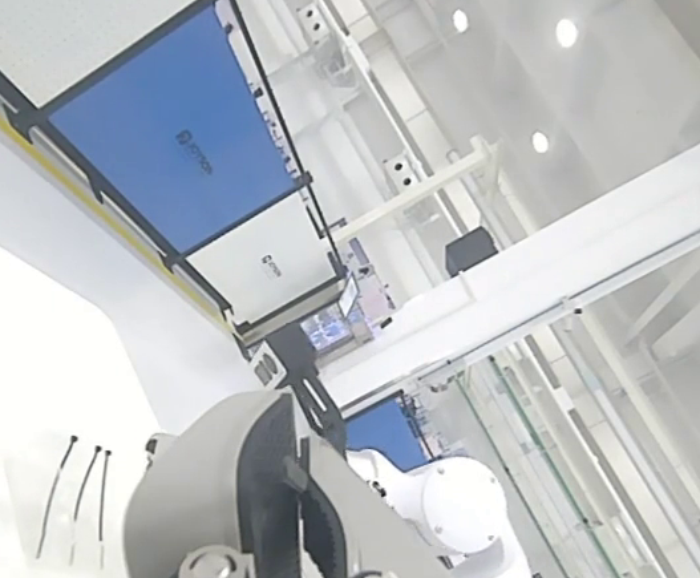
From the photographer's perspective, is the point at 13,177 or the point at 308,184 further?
the point at 308,184

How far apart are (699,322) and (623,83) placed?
5.023ft

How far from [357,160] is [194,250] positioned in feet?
7.294

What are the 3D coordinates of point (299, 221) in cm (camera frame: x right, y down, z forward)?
(-24.5, -27.2, 277.9)

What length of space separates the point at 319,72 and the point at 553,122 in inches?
65.86

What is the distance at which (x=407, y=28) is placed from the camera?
4.971m

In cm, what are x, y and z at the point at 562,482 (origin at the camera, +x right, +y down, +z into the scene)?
(157.2, 149.3, 439.5)

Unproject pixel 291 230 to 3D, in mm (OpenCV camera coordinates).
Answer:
(-283, -233, 2791)

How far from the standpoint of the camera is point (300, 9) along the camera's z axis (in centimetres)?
469.9

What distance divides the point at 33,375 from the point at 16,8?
1.593m

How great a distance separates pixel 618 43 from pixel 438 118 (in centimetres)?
126.5

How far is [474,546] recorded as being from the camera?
421mm

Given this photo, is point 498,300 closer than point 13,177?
No

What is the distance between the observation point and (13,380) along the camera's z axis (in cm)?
46.4

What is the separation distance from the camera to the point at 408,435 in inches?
131.15

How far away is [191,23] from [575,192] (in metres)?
3.154

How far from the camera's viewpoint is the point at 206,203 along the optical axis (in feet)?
8.044

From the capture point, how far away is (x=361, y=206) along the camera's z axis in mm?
4461

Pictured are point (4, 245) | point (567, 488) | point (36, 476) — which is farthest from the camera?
point (567, 488)

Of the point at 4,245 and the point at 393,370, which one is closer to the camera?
the point at 4,245

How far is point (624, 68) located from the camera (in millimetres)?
3881

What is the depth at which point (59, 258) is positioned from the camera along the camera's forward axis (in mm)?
1689

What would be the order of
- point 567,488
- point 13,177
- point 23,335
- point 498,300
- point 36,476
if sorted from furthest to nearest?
1. point 567,488
2. point 498,300
3. point 13,177
4. point 23,335
5. point 36,476
